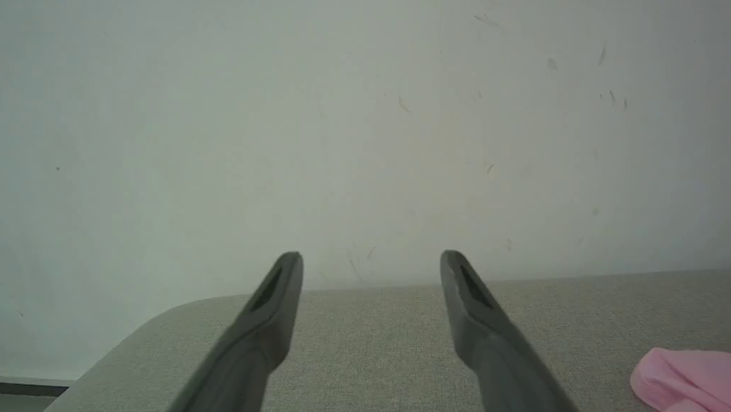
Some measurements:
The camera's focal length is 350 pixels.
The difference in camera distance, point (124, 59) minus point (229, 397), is 17.7 inches.
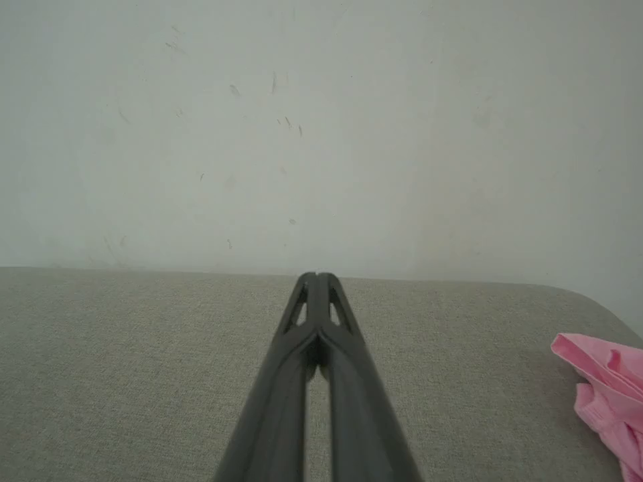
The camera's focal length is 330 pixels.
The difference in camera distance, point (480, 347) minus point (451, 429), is 3.0 inches.
